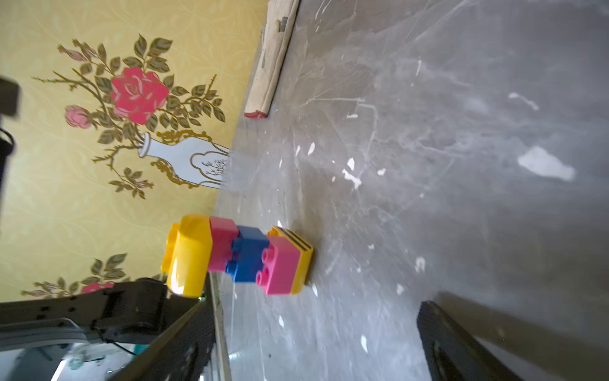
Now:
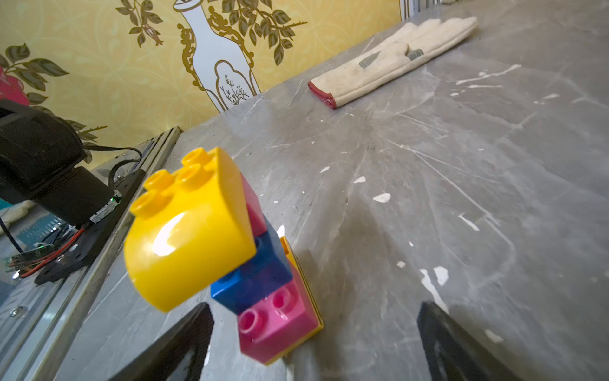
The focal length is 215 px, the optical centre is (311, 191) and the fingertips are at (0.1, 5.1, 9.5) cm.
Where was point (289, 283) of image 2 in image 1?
[269, 245]
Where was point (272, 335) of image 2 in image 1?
[273, 275]
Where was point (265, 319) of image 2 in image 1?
[267, 271]
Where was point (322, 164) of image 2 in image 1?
[278, 161]
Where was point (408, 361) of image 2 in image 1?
[354, 227]
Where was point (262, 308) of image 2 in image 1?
[265, 268]
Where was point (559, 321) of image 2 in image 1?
[404, 129]
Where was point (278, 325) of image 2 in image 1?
[272, 268]
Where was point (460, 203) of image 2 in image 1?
[344, 107]
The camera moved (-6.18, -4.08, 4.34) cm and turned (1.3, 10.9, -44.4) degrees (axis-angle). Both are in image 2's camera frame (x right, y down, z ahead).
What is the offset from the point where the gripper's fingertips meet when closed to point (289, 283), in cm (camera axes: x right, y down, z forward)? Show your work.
Match in image 1: (269, 245)
Lens distortion: small
Without the rotation = (269, 245) rotated by (-1.3, -10.9, 44.4) degrees = (198, 190)
Shift in y = 190 − 283 = -93 px
Pixels from centre = 190 − 191 = -1 px
Depth = (focal length × move down − pixels from centre × move ahead) ÷ shift = (215 × (-4.08) − (-1) × 4.34) ÷ (-93) = (-877.2 − (-4.34)) ÷ (-93) = -872.86 ÷ (-93) = 9.4 cm
Right of the camera ≈ -1.0 cm
Down from the camera ≈ 3.7 cm
Offset = (right, down, depth) − fingertips = (-1.0, 3.7, 9.4) − (0.1, 5.1, 9.5) = (-1.1, -1.4, -0.1) cm
Would closing now pinch that exact spot? maybe
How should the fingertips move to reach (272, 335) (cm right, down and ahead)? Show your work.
Match in image 1: (273, 275)
Lens distortion: small
Without the rotation = (273, 275) rotated by (-1.3, -10.9, 44.4) degrees = (177, 216)
Shift in y = 216 − 335 = -119 px
Pixels from centre = 216 − 191 = 25 px
Depth = (focal length × move down − pixels from centre × move ahead) ÷ shift = (215 × (-4.08) − 25 × 4.34) ÷ (-119) = (-877.2 − 108.5) ÷ (-119) = -985.7 ÷ (-119) = 8.3 cm
Right of the camera ≈ -1.5 cm
Down from the camera ≈ 5.2 cm
Offset = (right, down, depth) − fingertips = (-1.5, 5.2, 8.3) − (0.1, 5.1, 9.5) = (-1.6, 0.1, -1.2) cm
Would closing now pinch that exact spot? yes
